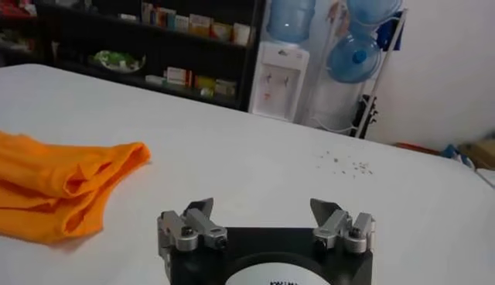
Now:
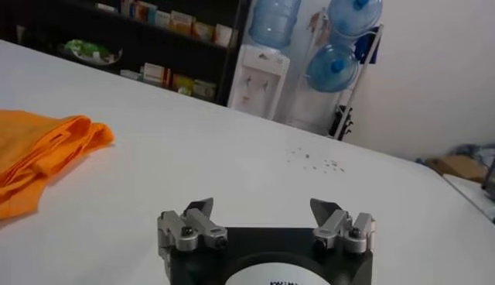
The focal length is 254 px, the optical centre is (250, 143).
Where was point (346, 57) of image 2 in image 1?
[368, 46]
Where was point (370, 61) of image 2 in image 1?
[394, 48]
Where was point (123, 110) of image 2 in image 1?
[158, 125]
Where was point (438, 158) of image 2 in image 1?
[471, 142]
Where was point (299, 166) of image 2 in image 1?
[325, 171]
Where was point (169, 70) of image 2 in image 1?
[191, 72]
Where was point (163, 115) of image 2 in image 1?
[194, 127]
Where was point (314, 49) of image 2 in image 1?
[334, 40]
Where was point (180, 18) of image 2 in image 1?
[199, 21]
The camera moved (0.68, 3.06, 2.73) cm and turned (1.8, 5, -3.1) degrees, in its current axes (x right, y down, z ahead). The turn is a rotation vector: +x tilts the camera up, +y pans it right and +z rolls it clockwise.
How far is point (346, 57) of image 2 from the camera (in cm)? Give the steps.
Match in image 1: (368, 46)
Lens distortion: small
Corrected for the turn = (368, 46) rotated by (-1.8, -5, 3.1) degrees = (345, 64)
Disparity in y = 64 - 57 = 7 px, too small to triangulate
Depth ≈ 142.1 cm
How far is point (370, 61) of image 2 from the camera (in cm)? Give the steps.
Match in image 1: (394, 48)
Lens distortion: small
Corrected for the turn = (394, 48) rotated by (-1.8, -5, 3.1) degrees = (369, 68)
Disparity in y = 68 - 61 = 7 px, too small to triangulate
Depth ≈ 146.3 cm
